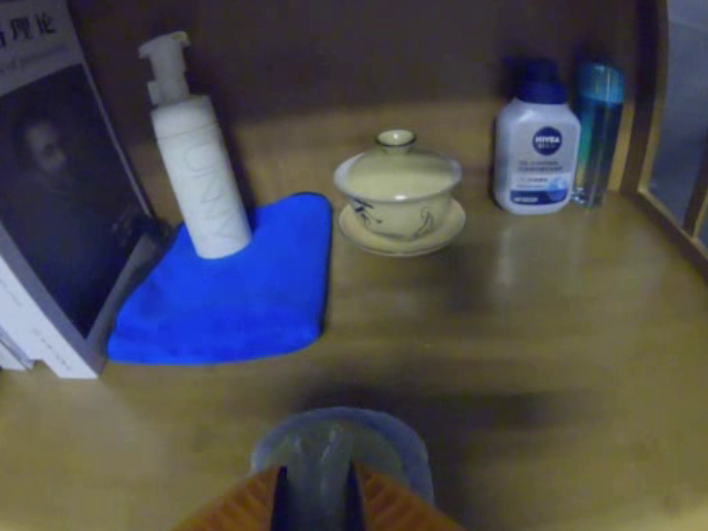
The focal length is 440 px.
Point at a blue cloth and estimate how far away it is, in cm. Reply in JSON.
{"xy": [229, 308], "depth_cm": 24.9}
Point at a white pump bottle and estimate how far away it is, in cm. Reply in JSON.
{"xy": [186, 129], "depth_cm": 24.8}
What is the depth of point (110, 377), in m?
0.246
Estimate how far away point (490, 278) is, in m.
0.266
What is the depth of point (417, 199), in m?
0.249
